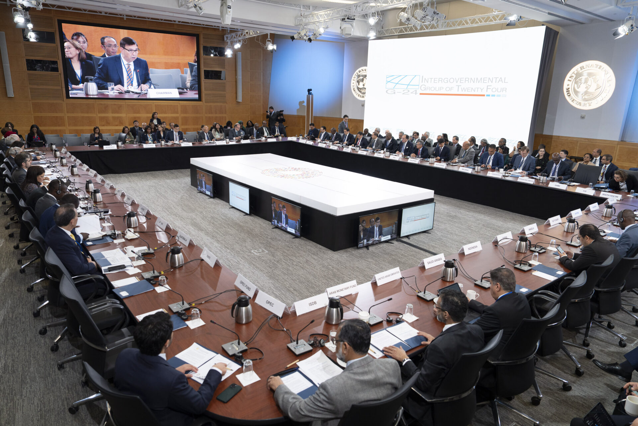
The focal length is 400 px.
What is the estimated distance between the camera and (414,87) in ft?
40.5

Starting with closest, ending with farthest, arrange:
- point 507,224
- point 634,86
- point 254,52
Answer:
1. point 507,224
2. point 634,86
3. point 254,52

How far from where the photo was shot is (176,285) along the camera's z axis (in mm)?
3273

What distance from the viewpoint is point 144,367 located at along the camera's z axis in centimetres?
190

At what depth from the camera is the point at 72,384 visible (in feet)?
10.1

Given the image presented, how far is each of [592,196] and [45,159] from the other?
10156mm

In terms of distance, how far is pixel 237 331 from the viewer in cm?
268

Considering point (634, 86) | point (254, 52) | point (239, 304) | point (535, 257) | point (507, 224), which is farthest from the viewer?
point (254, 52)

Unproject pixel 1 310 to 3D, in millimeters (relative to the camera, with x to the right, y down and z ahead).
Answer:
(-3196, 982, 4043)

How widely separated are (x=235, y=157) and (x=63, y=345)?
244 inches

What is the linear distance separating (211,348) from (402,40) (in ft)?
39.8

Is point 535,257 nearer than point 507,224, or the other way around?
point 535,257

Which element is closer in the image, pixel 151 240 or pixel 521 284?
pixel 521 284

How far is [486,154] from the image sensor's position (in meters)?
9.15

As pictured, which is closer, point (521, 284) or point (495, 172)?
point (521, 284)

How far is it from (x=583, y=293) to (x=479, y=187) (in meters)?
5.09

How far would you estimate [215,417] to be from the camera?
197 centimetres

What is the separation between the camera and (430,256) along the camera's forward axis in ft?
19.1

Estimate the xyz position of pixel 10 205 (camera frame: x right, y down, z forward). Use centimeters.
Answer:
(-574, -15, 747)

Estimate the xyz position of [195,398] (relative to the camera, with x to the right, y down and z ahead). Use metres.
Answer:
(-0.59, 0.89, 1.93)

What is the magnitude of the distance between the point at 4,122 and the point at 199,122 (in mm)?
5803

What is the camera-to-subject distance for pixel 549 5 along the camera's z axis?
8.32 metres

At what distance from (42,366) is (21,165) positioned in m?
4.08
